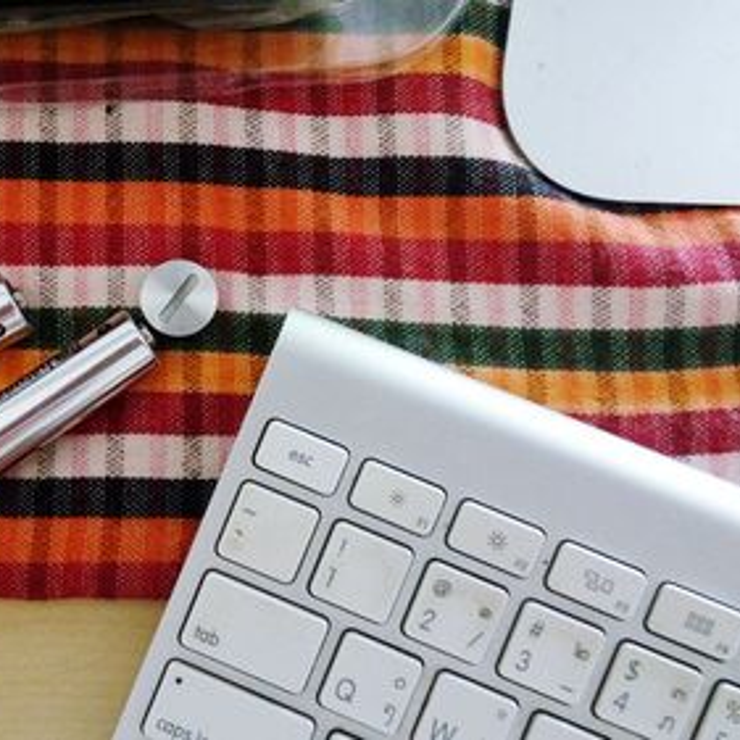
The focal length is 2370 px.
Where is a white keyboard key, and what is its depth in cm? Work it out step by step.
Location: (254, 633)
Edges: (193, 607), (314, 659)
Size in the image = sqrt((314 - 193)**2 + (659 - 607)**2) = 132 px
Real size ~ 2.5 cm
Distance = focal length * real size / size in the image = 2370 * 2.5 / 132 = 44.9 cm
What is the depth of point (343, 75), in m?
0.479
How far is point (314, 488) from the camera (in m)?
0.444
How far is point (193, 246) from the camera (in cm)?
47.3
